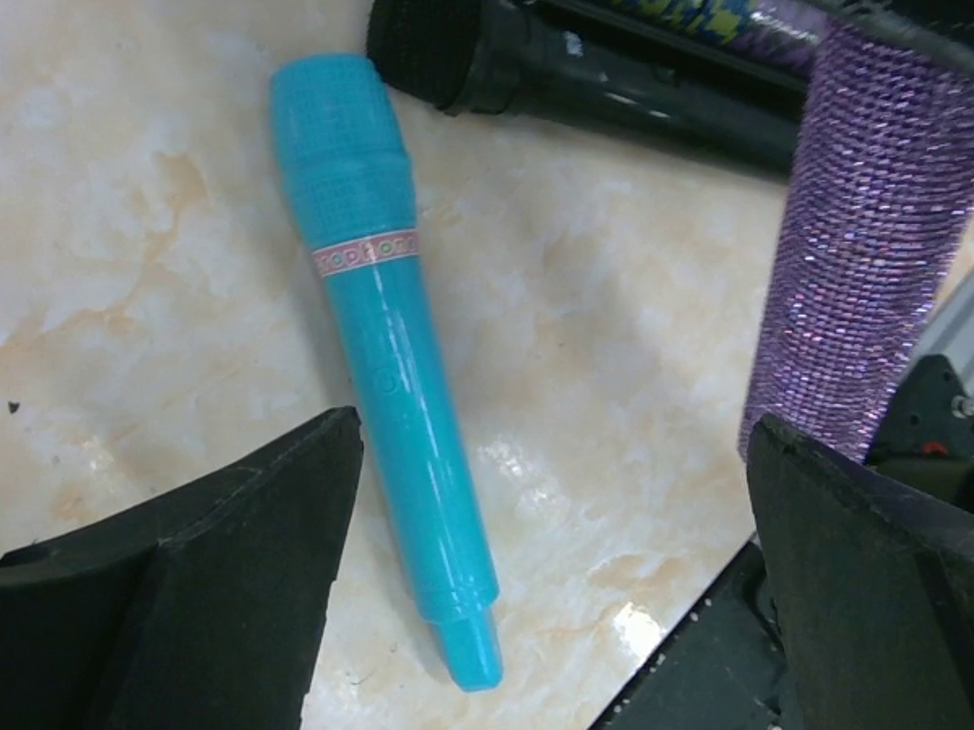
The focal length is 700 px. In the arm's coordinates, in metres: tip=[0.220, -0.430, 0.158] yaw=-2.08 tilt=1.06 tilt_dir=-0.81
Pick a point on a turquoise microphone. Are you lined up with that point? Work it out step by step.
Turquoise microphone: at (383, 333)
Going straight down, the gripper lands at: (397, 428)
Offset right in the image ~ -0.007 m
Offset up in the image ~ 0.033 m
Image right, in the arm's axes = (cos(yaw), sin(yaw)) = (cos(-2.08), sin(-2.08)) = (-0.487, -0.873)
Image up, in the arm's axes = (-sin(yaw), cos(yaw)) = (0.873, -0.487)
Move = offset right * image right + offset up * image up = -0.007 * (-0.487, -0.873) + 0.033 * (0.873, -0.487) = (0.032, -0.010) m
Goal = tip + move = (0.220, -0.430) + (0.032, -0.010) = (0.252, -0.440) m
Length of the move = sqrt(0.032**2 + (-0.010)**2) = 0.034 m
Lined up (within 0.02 m)? 0.034 >= 0.02, so no
